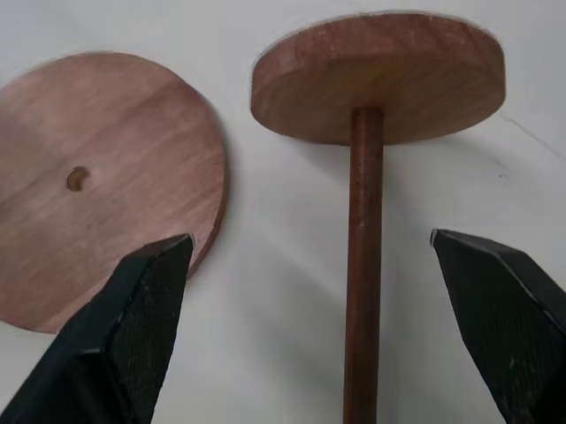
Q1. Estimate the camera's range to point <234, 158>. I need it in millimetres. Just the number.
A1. 180

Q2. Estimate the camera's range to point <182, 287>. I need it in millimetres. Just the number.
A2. 91

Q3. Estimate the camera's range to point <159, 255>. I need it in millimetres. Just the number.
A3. 76

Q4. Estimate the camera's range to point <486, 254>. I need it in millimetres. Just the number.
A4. 76

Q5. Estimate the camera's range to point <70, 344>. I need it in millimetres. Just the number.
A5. 56

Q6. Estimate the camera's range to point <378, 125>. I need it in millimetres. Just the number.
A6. 131

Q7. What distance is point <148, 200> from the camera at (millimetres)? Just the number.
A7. 167

